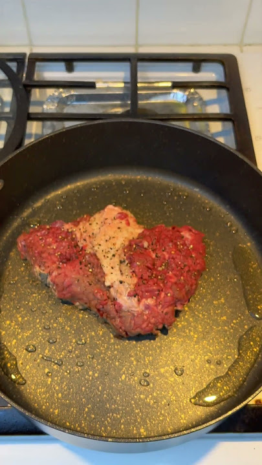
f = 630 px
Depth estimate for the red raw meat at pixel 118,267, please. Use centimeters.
That's 56.4 centimeters.
